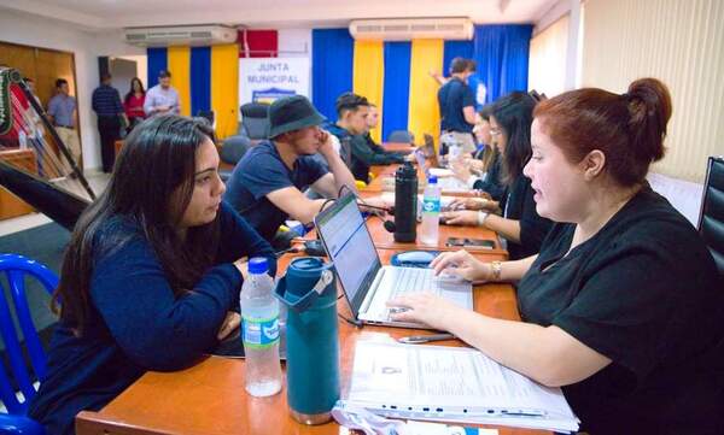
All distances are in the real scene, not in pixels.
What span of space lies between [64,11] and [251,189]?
7110 mm

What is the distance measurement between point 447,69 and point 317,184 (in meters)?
5.58

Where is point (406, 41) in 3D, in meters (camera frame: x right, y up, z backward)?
(0.69, 2.75, -7.62)

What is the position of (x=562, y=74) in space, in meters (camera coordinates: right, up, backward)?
(2.29, 1.64, -5.56)

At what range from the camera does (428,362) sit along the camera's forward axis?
917 mm

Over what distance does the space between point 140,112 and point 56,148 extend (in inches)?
217

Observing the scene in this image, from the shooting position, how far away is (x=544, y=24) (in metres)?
6.57

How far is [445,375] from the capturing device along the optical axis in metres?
0.87

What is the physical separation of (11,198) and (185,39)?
410 centimetres

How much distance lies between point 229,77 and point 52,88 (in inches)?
109

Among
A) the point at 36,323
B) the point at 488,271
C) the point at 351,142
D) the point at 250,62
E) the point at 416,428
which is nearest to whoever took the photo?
the point at 416,428

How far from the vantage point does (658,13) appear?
3.10 m

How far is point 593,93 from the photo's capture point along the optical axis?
1001mm

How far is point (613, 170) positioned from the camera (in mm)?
989

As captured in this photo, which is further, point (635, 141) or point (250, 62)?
point (250, 62)

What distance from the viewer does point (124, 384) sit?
103 cm

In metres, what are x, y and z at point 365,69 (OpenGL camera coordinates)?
(0.05, 2.39, -7.84)

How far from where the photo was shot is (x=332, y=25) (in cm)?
777

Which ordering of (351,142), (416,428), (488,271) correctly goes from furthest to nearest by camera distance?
(351,142) → (488,271) → (416,428)

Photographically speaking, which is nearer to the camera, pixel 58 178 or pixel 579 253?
pixel 579 253

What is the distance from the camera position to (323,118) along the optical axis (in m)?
2.29

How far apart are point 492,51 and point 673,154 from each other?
508 centimetres

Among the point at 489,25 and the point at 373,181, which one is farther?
the point at 489,25
